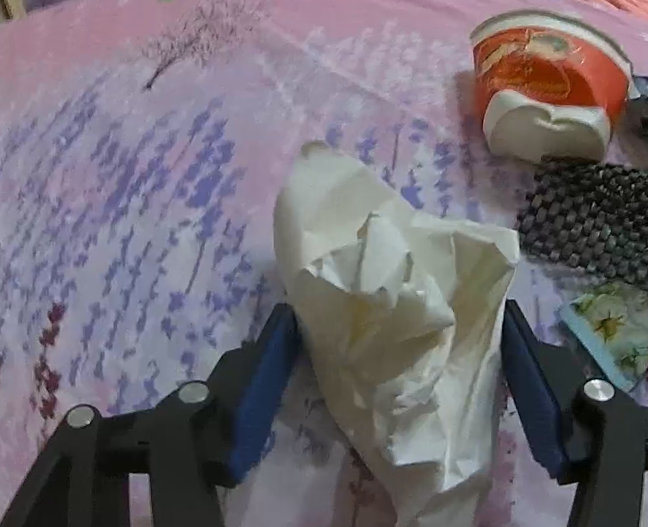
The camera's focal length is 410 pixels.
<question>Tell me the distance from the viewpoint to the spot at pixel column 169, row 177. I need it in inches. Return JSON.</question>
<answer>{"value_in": 6.8}</answer>
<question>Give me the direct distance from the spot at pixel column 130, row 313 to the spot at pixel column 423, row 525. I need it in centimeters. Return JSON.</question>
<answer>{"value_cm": 11.7}</answer>
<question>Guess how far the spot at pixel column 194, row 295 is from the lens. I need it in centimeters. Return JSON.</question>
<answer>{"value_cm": 14.1}</answer>
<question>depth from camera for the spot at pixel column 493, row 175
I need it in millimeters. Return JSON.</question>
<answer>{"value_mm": 159}</answer>
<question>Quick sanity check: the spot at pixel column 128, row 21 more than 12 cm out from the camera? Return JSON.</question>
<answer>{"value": true}</answer>
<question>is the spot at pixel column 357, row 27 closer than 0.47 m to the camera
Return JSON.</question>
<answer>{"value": true}</answer>
